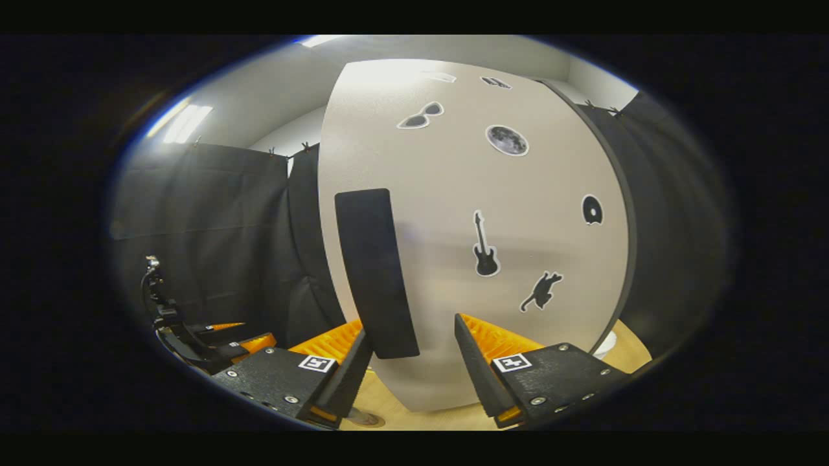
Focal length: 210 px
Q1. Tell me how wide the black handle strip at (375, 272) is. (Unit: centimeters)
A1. Around 3 centimeters, I'd say.

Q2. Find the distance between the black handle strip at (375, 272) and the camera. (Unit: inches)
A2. About 5 inches from the camera.

